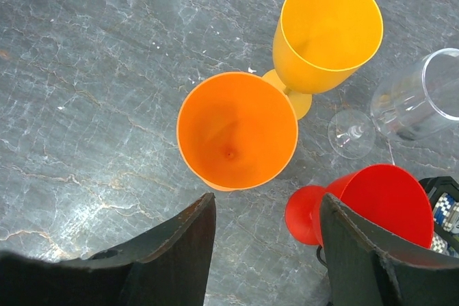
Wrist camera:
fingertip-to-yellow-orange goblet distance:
20.3 cm
